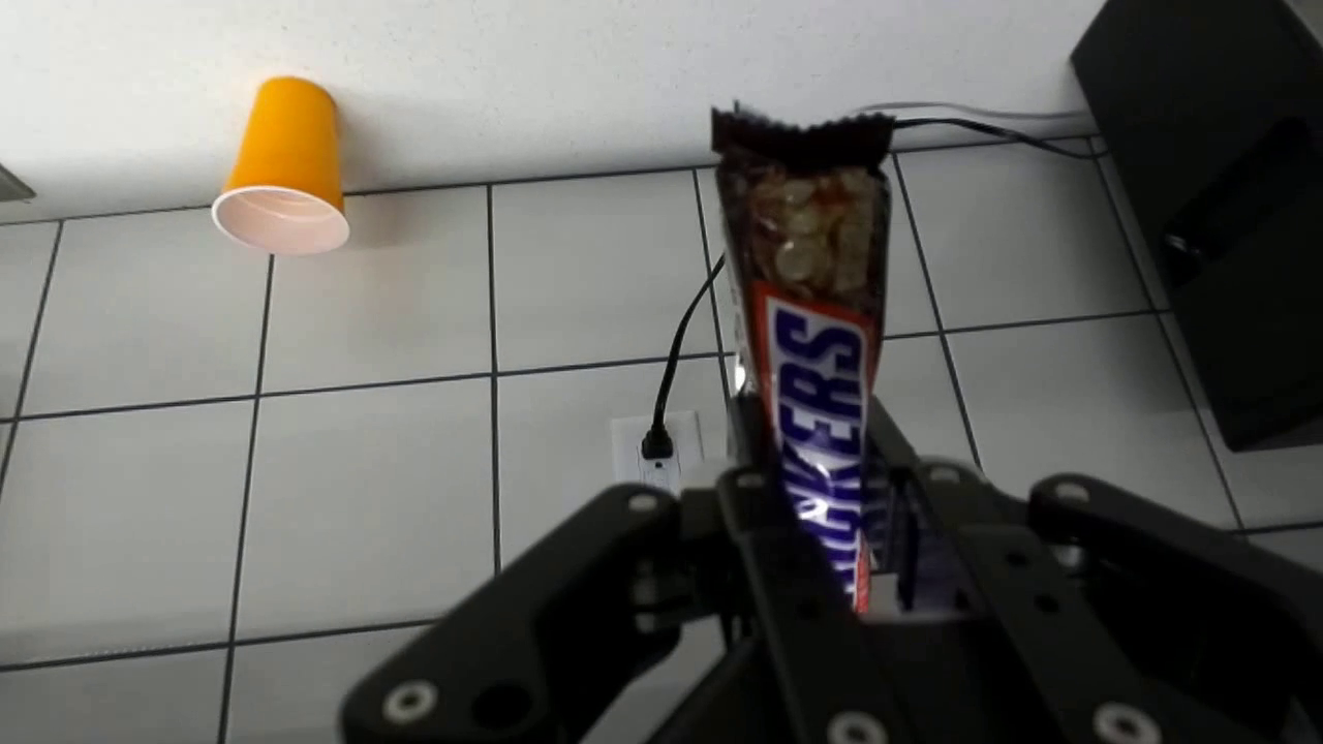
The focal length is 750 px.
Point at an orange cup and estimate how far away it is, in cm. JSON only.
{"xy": [277, 208], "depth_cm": 58.6}
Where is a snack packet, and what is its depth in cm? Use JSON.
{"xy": [801, 182], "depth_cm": 13.7}
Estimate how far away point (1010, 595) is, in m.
0.089
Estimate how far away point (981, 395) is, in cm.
65.5
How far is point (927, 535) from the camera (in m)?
0.116
